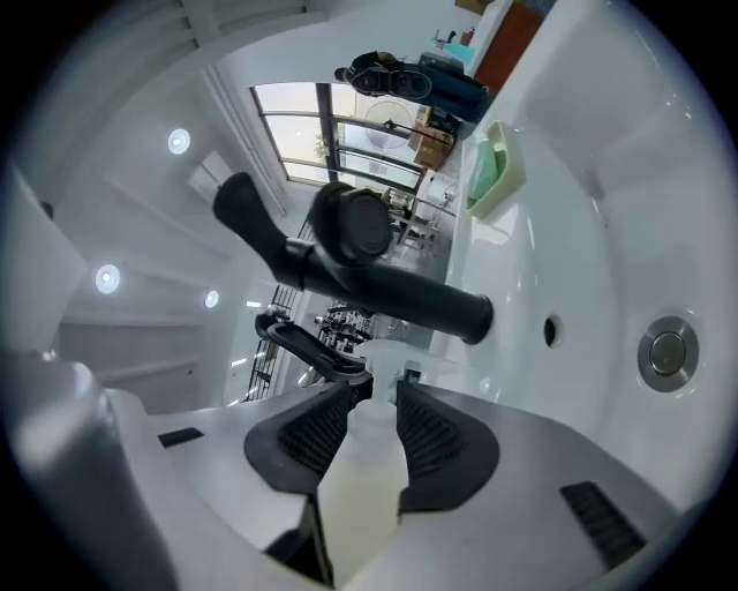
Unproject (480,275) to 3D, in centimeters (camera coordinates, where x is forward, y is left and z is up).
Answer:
(15.7, -10.7, 2.1)

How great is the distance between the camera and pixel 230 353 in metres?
4.926

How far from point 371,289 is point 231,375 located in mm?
7484

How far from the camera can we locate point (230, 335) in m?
4.975

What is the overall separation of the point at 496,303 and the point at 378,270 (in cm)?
10.2

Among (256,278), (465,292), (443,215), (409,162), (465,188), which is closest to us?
(465,292)

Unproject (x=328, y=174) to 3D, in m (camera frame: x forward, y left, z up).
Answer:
(4.626, 1.382, 3.743)

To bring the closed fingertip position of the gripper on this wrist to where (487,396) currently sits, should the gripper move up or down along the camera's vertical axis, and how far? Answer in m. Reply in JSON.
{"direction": "down", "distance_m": 0.024}

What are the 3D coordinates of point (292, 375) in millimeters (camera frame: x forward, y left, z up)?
(5417, 2799, -2747)

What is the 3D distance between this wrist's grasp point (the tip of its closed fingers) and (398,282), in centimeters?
7.3

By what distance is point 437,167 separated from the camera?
8.789ft

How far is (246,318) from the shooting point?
17.827 ft

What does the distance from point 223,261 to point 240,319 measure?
2091 millimetres

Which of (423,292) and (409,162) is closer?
(423,292)

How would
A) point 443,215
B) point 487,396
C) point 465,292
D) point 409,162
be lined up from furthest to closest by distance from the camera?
point 409,162 → point 443,215 → point 465,292 → point 487,396

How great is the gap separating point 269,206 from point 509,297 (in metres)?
7.604

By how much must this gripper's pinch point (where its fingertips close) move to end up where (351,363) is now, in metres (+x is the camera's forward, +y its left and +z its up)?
(0.845, 0.118, -0.326)

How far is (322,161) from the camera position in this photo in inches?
161.83

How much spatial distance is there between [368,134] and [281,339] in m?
4.477

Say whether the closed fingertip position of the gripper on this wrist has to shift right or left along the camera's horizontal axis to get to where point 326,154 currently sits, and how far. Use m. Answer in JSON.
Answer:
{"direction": "left", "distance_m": 1.220}

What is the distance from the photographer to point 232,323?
5.059 m

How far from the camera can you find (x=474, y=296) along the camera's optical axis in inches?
5.48

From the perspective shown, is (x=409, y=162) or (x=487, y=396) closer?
(x=487, y=396)

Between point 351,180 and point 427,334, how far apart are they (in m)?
5.092

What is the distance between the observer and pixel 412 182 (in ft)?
13.541

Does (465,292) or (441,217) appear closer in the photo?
(465,292)

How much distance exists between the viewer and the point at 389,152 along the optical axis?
3419mm
